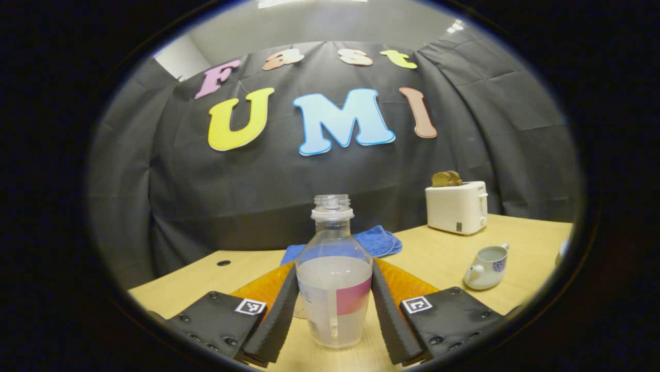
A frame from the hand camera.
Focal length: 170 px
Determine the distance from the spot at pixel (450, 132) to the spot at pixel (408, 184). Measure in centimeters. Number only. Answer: 42.6
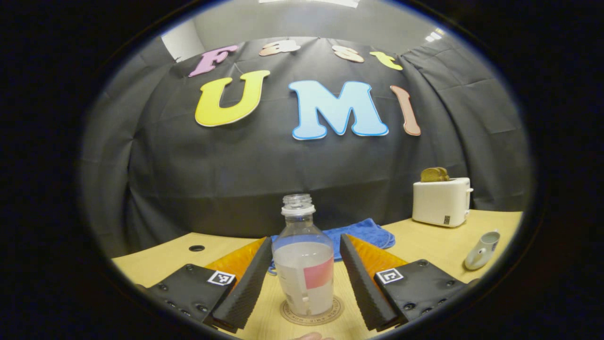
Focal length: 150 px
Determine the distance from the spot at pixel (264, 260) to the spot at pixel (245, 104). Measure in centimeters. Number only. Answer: 58.2
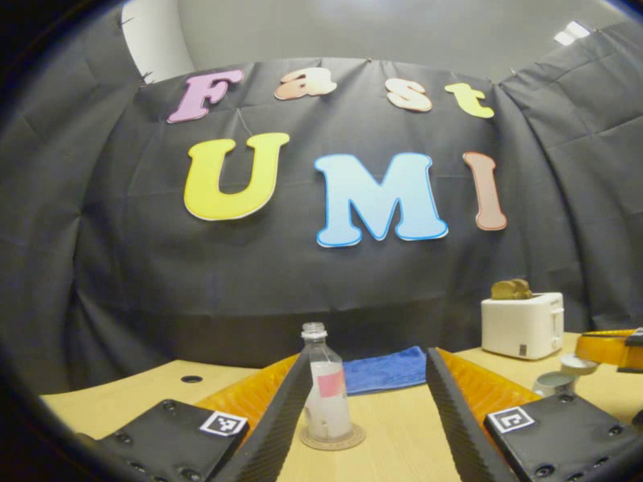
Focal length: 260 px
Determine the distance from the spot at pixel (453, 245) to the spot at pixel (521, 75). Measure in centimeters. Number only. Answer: 117.3
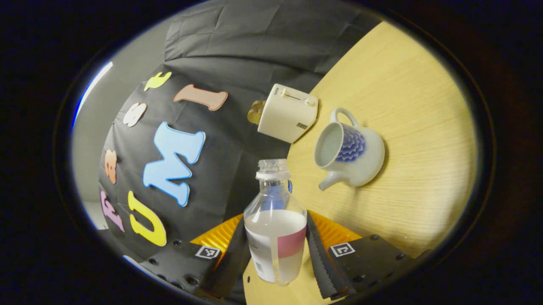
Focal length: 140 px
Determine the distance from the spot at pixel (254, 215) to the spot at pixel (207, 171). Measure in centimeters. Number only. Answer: 48.0
